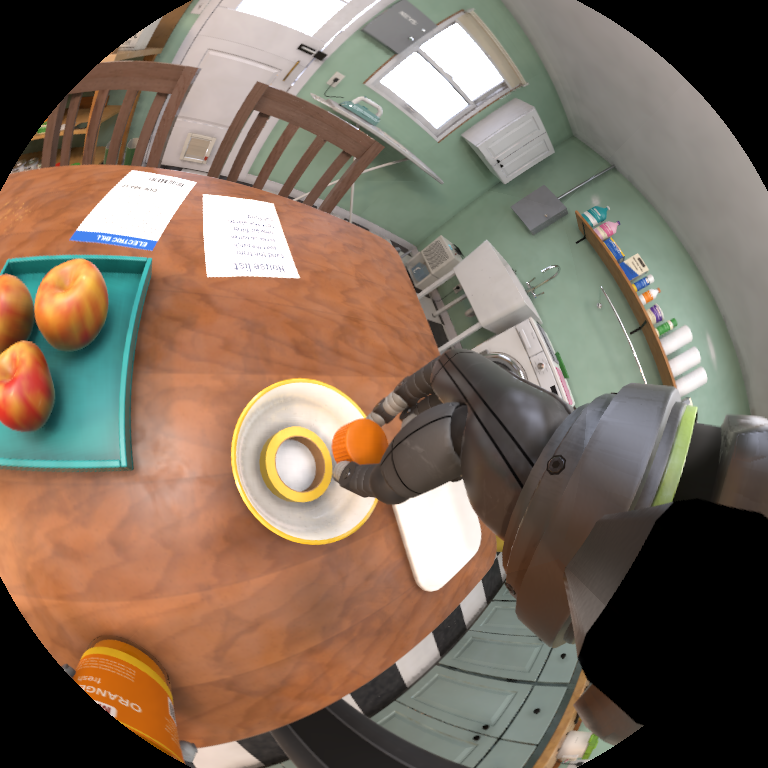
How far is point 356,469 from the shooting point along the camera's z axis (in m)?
0.115

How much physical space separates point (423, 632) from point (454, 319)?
2439 mm

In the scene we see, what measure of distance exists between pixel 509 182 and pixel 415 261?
4.418 feet

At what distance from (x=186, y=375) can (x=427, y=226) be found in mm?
2865

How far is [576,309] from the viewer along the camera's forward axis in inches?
61.72

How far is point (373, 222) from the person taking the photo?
2.212 metres

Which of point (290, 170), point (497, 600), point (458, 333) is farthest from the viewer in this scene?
point (458, 333)

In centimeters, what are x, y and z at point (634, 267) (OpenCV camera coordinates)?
(167.7, -78.0, 101.9)

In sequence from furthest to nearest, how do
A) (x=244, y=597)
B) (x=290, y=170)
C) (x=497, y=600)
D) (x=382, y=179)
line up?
(x=382, y=179), (x=290, y=170), (x=497, y=600), (x=244, y=597)

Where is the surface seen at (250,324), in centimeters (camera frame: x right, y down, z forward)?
(-15.5, -6.9, 26.8)

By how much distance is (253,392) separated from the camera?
244 millimetres

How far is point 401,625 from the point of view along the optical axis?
0.227 m

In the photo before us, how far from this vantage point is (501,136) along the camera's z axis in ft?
3.877

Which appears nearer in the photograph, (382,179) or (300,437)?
(300,437)

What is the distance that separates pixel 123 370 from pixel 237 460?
12.7 cm

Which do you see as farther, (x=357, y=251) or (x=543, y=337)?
(x=543, y=337)

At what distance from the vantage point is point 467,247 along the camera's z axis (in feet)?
7.340

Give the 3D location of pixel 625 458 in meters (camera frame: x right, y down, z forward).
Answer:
(0.035, 0.011, 0.025)

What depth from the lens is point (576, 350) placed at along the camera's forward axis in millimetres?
1591

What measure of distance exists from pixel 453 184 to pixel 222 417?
269.6 cm

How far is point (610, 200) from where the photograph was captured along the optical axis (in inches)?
45.83

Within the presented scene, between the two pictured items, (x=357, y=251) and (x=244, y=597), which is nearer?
(x=244, y=597)

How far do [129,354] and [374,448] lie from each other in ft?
0.714
